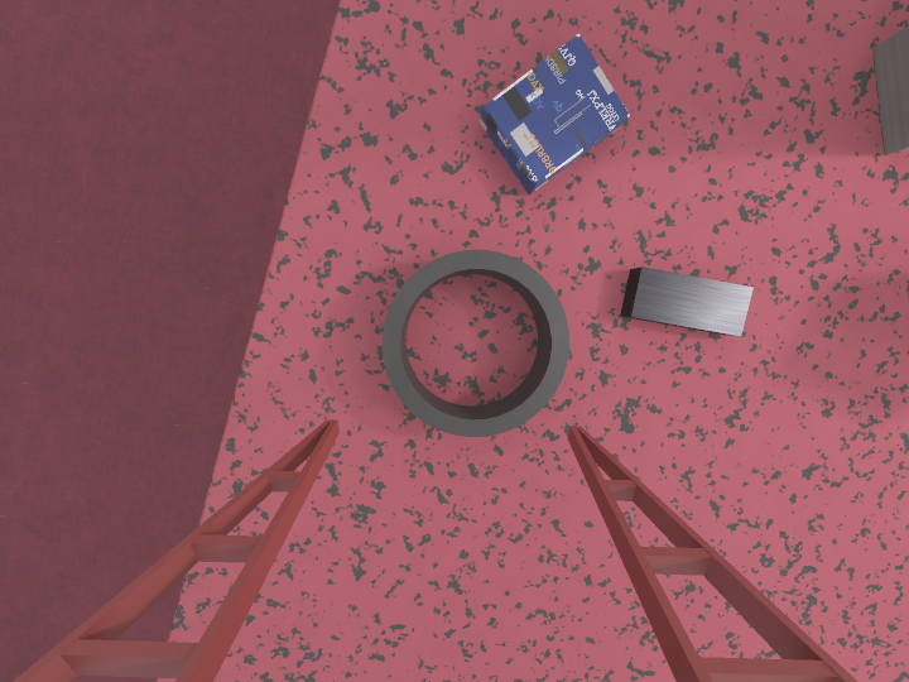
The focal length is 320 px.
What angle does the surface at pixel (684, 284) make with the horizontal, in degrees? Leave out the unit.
0
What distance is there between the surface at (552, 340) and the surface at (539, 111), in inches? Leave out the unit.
4.5
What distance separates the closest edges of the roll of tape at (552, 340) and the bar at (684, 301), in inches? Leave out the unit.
1.6
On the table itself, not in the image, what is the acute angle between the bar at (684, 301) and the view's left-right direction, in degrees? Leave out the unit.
10
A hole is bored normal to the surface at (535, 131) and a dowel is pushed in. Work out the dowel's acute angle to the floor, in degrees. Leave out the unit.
90
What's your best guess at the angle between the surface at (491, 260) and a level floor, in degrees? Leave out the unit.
0
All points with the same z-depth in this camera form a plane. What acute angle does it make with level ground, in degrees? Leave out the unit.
6
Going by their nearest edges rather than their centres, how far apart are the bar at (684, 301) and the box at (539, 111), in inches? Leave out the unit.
2.6
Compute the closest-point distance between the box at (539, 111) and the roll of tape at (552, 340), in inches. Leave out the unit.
1.6
